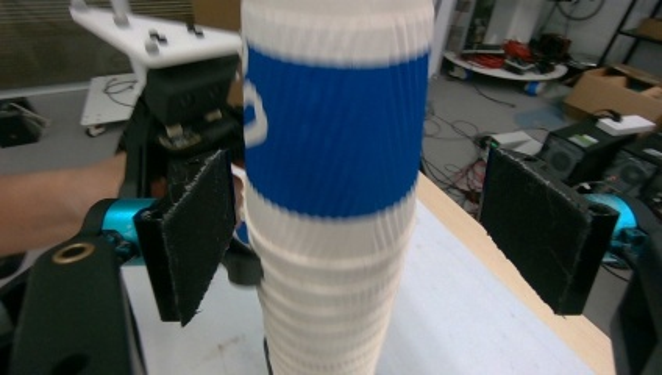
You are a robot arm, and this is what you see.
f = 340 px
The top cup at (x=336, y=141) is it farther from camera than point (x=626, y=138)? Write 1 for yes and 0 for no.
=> 0
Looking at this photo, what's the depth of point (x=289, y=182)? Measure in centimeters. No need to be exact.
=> 12 centimeters
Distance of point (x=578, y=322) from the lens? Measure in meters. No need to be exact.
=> 0.43 meters
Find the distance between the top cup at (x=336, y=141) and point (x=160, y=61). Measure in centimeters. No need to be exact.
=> 11 centimeters
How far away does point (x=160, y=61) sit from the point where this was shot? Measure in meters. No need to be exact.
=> 0.16 meters
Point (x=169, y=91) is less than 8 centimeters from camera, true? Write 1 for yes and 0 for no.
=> 0
